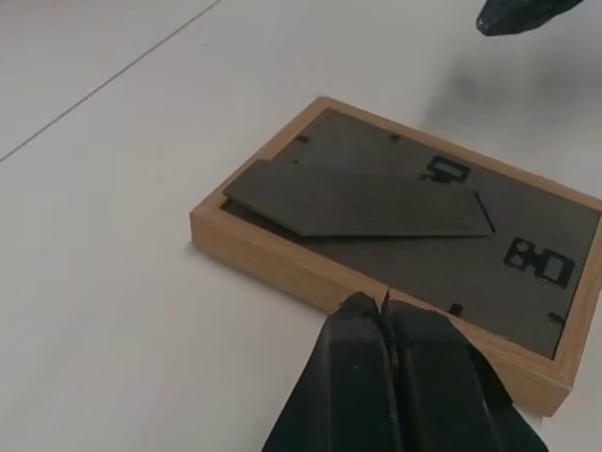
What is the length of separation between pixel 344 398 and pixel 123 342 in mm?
182

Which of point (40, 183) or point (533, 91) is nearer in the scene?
point (40, 183)

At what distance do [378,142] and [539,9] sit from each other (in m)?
0.091

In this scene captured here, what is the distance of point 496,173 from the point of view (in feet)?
0.931

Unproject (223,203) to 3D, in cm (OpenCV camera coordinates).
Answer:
(-3.2, -0.9, 25.4)

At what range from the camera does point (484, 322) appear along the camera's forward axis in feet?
0.711

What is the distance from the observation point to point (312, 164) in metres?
0.276

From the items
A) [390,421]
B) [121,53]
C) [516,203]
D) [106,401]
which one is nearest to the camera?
[390,421]

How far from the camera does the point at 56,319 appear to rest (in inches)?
9.32

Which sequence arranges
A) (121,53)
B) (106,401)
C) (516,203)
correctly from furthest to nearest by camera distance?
(121,53), (516,203), (106,401)

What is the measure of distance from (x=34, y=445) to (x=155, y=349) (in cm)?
5.2

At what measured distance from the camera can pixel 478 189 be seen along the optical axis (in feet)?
0.898

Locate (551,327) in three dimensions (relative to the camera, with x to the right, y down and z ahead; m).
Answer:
(0.094, 0.038, 0.217)

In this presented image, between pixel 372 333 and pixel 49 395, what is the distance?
0.174 metres

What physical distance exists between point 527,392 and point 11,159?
26.3 cm

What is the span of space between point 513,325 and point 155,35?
301 mm

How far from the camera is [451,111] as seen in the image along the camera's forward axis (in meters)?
0.363

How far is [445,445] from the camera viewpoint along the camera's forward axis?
6.0 centimetres

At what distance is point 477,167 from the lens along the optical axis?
0.942 ft

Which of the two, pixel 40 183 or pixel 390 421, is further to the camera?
pixel 40 183

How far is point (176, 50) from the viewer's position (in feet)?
1.282

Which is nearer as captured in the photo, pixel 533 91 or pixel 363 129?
pixel 363 129

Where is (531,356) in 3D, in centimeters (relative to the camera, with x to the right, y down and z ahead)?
(8.3, 4.7, 20.7)
